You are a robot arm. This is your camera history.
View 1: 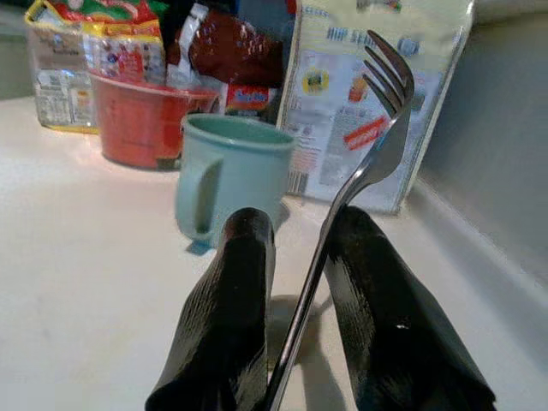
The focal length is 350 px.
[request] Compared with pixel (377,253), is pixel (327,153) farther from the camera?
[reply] yes
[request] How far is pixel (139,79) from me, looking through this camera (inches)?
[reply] 16.4 inches
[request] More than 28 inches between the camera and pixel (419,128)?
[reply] no
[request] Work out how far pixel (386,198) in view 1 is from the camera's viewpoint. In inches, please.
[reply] 13.8 inches
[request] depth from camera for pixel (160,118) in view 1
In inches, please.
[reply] 13.0 inches
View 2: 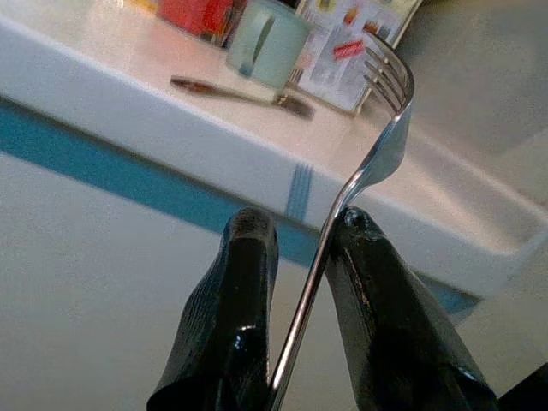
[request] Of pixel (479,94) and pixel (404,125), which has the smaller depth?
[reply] pixel (404,125)
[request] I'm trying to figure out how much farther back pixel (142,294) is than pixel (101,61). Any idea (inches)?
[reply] 3.1 inches
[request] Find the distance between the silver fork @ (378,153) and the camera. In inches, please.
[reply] 4.1 inches
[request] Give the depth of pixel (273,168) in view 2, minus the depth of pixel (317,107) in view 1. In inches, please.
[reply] -5.0 inches
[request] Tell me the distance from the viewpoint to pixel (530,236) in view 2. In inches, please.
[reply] 9.0 inches
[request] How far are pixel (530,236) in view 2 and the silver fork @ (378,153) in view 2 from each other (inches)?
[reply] 7.5 inches
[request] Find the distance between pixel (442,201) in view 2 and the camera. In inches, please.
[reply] 11.0 inches
